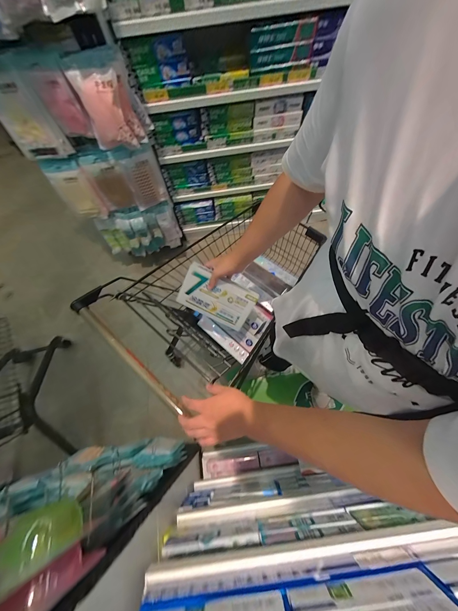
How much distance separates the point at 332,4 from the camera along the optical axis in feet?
2.507

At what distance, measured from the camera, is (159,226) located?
4.357 ft

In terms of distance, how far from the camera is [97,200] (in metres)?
1.107

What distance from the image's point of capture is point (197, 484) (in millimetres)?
868

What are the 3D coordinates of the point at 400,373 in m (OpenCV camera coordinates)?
(0.216, 0.086, 0.289)

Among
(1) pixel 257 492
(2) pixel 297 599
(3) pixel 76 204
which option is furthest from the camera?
(3) pixel 76 204

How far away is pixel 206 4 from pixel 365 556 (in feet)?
4.854

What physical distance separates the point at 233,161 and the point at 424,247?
1256mm

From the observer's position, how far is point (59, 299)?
1486mm

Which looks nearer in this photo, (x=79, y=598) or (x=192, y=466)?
(x=79, y=598)

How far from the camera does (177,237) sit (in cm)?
141.9

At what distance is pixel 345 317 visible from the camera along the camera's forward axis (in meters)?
0.324

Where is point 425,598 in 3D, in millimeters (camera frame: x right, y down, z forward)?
(277, 413, 324)

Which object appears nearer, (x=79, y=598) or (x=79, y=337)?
(x=79, y=598)

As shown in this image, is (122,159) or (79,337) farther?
(79,337)

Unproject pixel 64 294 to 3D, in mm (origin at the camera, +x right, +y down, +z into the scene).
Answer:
(-1073, -74, 1502)

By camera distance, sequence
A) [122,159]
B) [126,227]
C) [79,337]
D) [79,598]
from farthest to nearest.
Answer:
[79,337], [126,227], [122,159], [79,598]

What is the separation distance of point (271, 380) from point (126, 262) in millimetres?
1232

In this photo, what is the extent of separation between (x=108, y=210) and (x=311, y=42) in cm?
108.5

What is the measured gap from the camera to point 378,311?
264 mm

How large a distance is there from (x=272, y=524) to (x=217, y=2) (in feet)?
5.001

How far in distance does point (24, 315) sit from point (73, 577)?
69.33 inches

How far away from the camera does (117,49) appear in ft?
2.330
